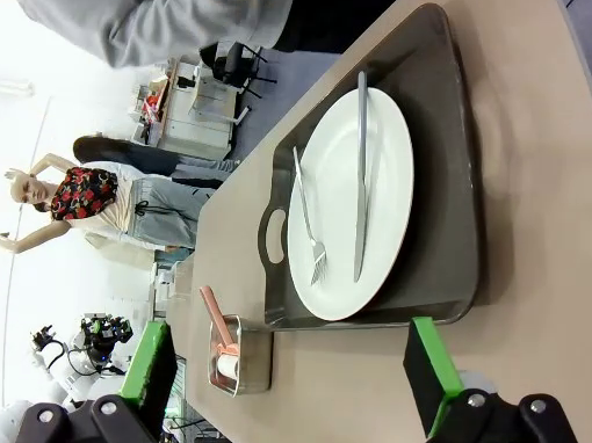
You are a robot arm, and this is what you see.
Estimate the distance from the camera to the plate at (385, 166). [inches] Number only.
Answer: 15.7
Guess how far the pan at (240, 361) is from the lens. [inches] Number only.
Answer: 22.9
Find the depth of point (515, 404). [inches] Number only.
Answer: 9.3
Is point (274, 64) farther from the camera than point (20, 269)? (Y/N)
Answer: N
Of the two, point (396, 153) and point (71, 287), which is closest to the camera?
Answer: point (396, 153)
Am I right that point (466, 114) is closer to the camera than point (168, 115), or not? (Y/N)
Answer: Y
